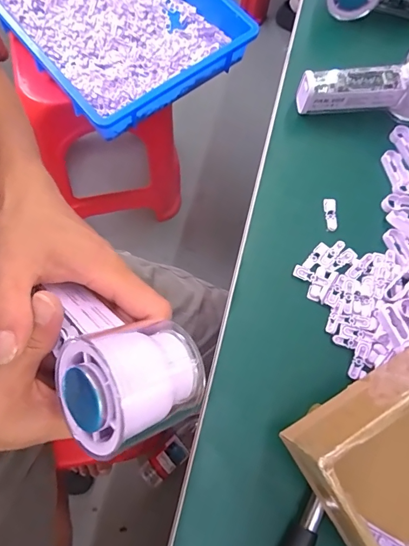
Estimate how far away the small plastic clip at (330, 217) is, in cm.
39.6
